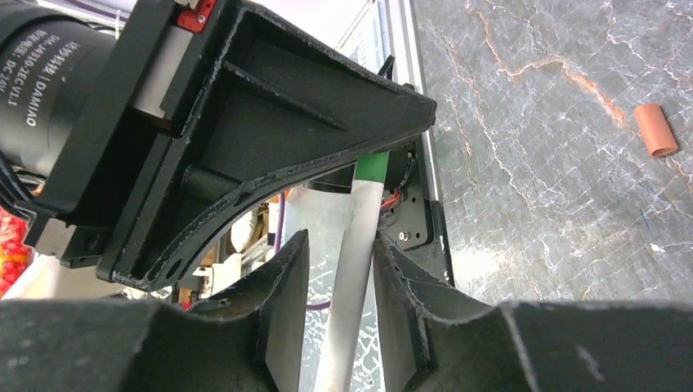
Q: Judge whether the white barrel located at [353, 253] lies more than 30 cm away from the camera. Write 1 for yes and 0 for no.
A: 0
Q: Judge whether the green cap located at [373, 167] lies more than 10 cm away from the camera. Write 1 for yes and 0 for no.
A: 1
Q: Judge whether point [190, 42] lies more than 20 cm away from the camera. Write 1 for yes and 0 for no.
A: 0
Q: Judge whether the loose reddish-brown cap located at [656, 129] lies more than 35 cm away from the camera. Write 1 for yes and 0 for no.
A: 0
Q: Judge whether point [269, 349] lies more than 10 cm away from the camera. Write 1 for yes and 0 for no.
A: 0
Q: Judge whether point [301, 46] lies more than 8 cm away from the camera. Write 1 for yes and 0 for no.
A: 1
